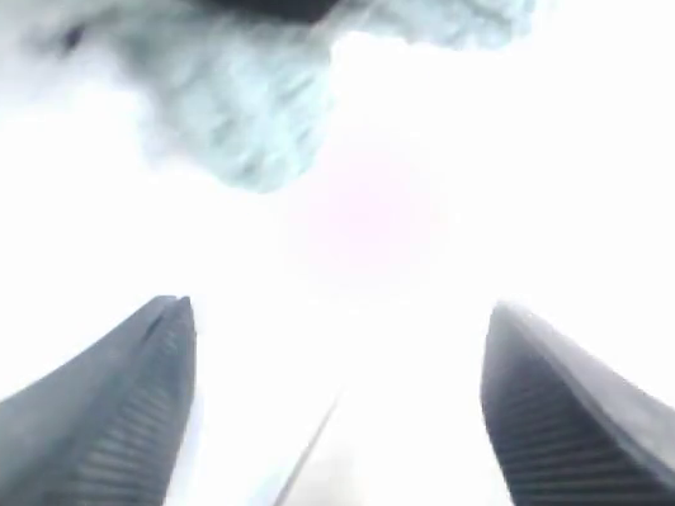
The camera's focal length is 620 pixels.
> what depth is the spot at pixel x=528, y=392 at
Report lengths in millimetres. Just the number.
99
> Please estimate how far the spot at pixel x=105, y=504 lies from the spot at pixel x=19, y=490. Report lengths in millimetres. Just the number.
25
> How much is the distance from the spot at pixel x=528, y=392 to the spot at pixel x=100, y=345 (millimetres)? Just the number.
65
